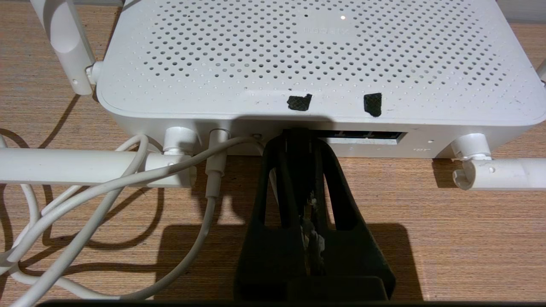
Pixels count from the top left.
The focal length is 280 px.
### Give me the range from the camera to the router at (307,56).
about 0.116 metres

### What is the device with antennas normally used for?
It is normally used to provide a wireless internet or network connection to other devices.

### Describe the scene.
A white router with a perforated top and several antennas sits with its port side facing the camera. White cables loop around on the left, and two small black patches are on the router's casing. A black gripper reaches in from the bottom toward the ports.

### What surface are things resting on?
They are resting on a brown surface with a wood-grain look.

